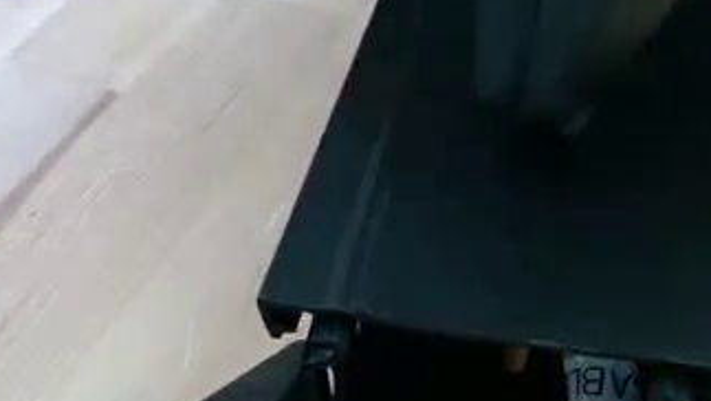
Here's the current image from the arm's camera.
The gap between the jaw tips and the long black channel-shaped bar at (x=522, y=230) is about 3 centimetres.
